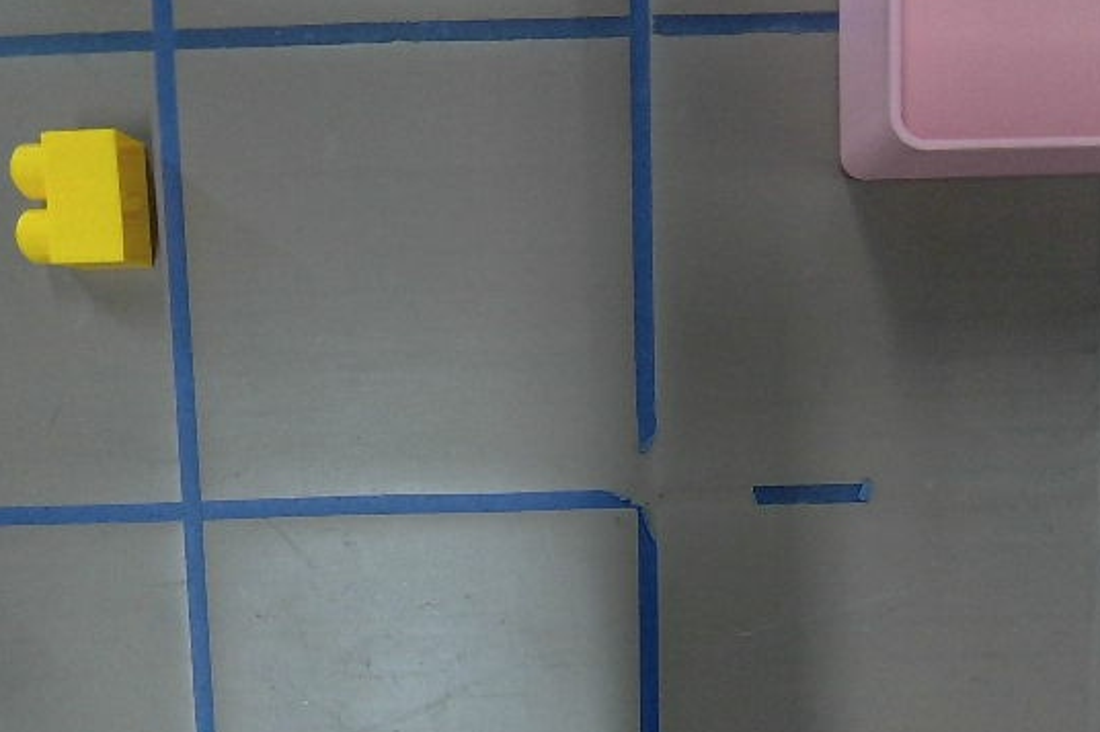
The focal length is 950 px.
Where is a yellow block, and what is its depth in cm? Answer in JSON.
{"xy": [91, 171], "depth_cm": 45.8}
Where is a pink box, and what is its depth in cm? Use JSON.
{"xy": [975, 76], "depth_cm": 47.6}
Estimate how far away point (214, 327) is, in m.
0.50
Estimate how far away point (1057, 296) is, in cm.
49.0
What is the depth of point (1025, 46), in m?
0.47
